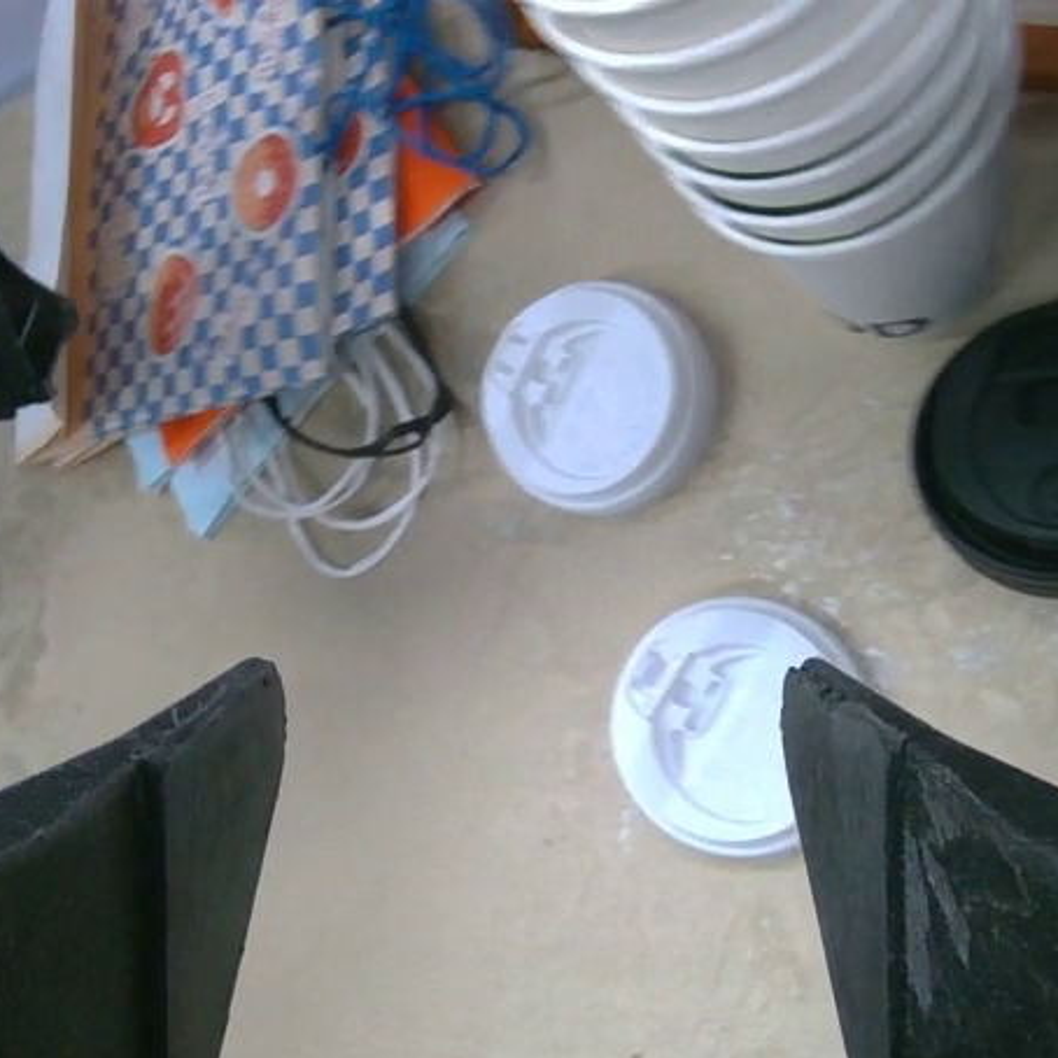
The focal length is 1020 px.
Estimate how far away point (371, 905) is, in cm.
43.6
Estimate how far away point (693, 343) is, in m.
0.377
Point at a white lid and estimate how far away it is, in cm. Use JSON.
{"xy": [700, 693], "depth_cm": 34.9}
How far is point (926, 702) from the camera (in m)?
0.335
